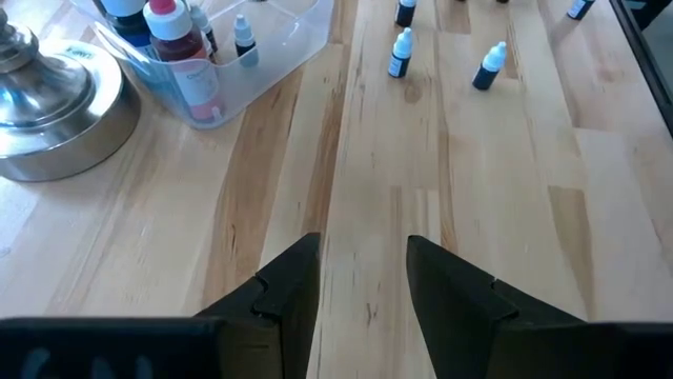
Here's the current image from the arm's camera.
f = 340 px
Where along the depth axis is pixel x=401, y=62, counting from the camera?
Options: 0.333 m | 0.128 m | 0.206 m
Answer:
0.333 m
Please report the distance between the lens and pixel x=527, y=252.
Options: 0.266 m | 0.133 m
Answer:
0.266 m
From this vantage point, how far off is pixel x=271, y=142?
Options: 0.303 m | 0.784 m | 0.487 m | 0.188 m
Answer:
0.303 m
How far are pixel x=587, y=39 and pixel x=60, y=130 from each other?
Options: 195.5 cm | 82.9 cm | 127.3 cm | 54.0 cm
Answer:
54.0 cm
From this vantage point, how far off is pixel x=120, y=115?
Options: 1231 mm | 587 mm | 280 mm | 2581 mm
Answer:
280 mm
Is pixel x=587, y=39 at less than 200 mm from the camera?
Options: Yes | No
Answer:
No
